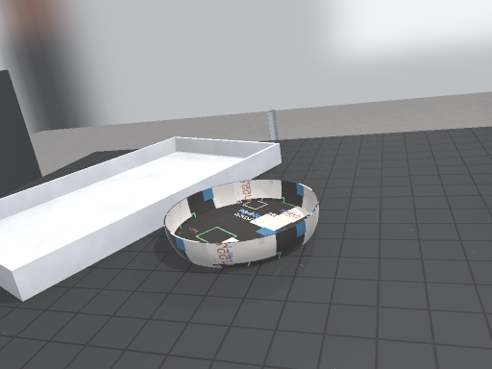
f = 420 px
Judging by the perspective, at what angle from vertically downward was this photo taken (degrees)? 71
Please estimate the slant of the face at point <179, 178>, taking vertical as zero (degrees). 90
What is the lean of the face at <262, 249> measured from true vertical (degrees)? 8
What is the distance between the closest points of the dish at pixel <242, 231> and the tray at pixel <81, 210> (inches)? 0.5
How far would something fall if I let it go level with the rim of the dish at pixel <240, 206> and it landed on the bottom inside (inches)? 0.8
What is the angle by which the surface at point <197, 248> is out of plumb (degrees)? 3
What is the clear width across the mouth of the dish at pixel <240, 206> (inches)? 4.6
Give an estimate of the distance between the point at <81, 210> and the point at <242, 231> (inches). 7.3
